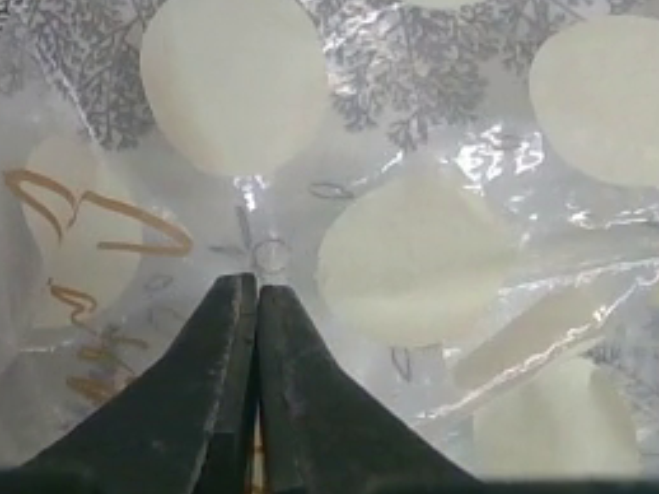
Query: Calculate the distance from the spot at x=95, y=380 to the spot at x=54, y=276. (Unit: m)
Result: A straight line from the spot at x=95, y=380 to the spot at x=54, y=276 would be 0.020 m long.
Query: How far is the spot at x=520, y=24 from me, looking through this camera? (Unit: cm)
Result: Looking through the camera, the spot at x=520, y=24 is about 17.1 cm away.
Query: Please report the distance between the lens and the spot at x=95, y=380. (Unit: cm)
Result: The camera is separated from the spot at x=95, y=380 by 17.1 cm.
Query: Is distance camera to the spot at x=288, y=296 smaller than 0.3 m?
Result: yes
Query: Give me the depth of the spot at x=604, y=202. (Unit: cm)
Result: From the lens, the spot at x=604, y=202 is about 18.2 cm away.
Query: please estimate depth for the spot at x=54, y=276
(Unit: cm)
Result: From the lens, the spot at x=54, y=276 is about 16.5 cm away.
